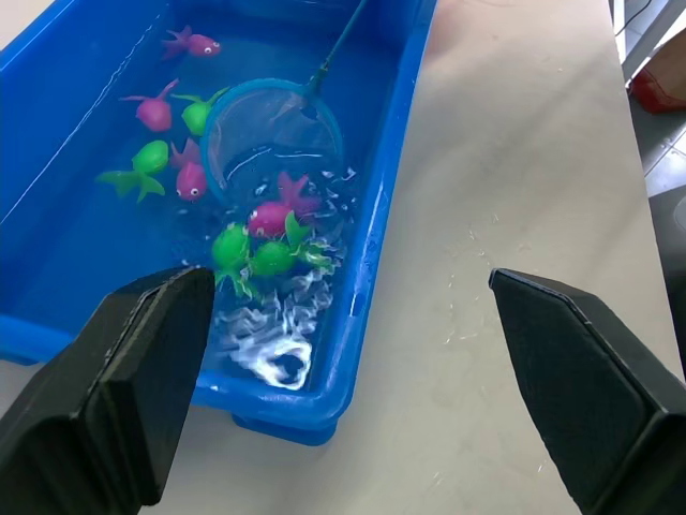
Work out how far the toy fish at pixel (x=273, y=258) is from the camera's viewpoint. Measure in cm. 19.1 centimeters
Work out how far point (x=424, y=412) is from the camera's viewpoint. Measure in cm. 18.8 centimeters
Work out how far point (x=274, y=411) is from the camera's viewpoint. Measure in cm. 12.4 centimeters
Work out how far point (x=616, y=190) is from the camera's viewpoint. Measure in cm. 27.1 centimeters
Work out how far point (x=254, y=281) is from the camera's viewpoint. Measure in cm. 19.3 centimeters
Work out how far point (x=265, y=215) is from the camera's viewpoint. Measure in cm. 19.8 centimeters
